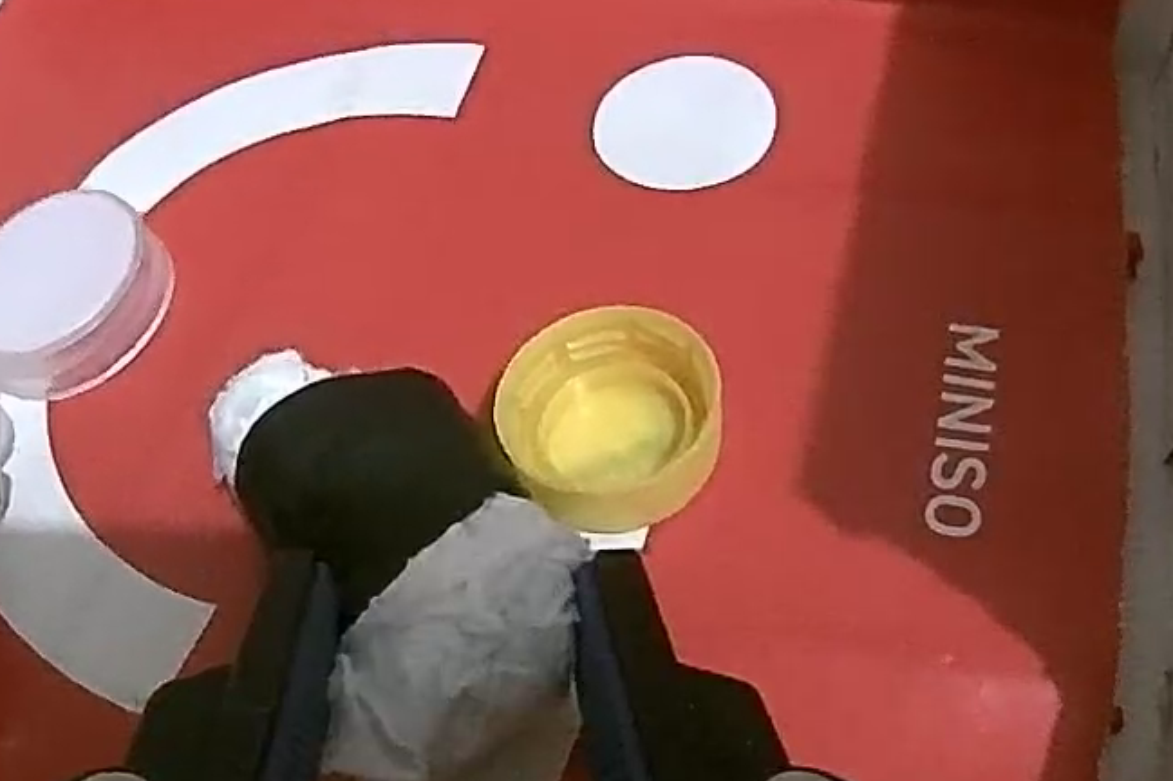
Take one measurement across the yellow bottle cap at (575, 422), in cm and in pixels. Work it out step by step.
Actual span: about 3.1 cm
Edge pixels: (492, 422), (722, 422)
Span in the image = 722 - 492 = 230 px
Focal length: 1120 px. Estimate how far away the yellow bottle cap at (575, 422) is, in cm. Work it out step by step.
Depth = focal length * actual span / span in the image = 1120 * 3.1 / 230 = 15.1 cm
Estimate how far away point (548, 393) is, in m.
0.15
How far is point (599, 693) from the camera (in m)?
0.10
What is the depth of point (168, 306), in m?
0.19
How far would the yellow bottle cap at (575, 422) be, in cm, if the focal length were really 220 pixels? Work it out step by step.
Depth = focal length * actual span / span in the image = 220 * 3.1 / 230 = 3.0 cm
